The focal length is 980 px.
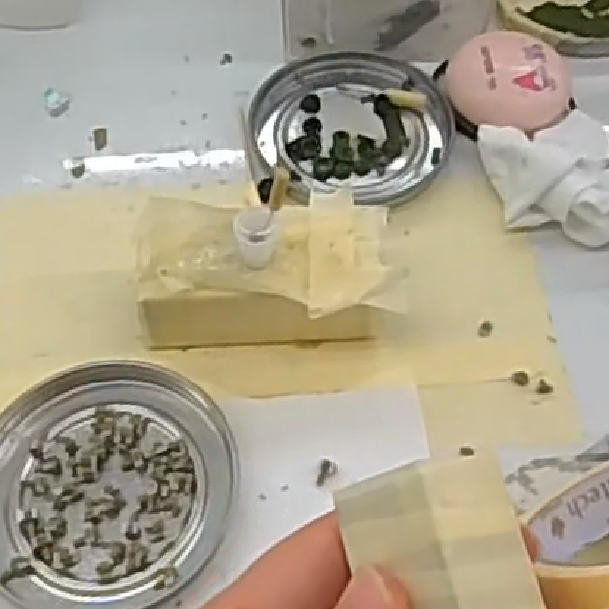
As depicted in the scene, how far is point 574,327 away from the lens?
0.34 m

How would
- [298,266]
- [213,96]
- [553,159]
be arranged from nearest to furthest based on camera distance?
[298,266]
[553,159]
[213,96]

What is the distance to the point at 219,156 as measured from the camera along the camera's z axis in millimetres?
383

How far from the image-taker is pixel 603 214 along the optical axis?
345mm

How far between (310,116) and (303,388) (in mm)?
121

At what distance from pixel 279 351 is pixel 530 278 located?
0.314 ft

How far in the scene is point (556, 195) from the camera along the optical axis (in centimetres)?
35.2

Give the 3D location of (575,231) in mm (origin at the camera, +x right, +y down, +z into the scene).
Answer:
(100, -27, 357)

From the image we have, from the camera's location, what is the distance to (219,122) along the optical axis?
1.288 feet

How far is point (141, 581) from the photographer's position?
29.6 centimetres

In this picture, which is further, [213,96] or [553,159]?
[213,96]

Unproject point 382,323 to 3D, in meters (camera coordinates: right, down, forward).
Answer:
(0.027, 0.006, 0.341)

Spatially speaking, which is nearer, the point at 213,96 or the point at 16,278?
the point at 16,278

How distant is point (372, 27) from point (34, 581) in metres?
0.25

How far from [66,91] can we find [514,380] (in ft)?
0.71

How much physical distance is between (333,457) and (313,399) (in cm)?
2.1

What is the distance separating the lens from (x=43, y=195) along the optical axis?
1.224ft

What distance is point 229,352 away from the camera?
335mm

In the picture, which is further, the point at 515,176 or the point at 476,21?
the point at 476,21

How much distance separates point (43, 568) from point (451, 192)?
19.3cm

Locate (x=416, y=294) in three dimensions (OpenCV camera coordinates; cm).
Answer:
(4.0, -0.4, 34.9)

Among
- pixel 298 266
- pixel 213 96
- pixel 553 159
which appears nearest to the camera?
pixel 298 266

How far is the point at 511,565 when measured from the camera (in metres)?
0.19
